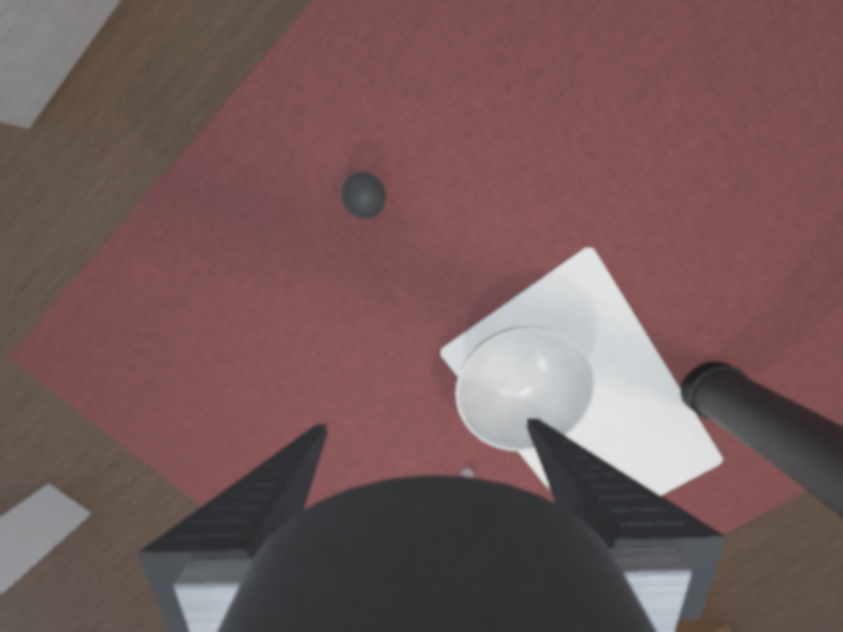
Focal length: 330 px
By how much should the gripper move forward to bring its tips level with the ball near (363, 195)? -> Approximately 301 mm.
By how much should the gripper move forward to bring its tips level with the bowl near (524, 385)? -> Approximately 343 mm.
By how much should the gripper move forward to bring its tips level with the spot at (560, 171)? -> Approximately 354 mm.
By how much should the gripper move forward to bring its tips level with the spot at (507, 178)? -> Approximately 355 mm.
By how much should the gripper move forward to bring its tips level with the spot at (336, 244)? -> Approximately 357 mm.
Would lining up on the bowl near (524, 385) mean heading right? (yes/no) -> yes
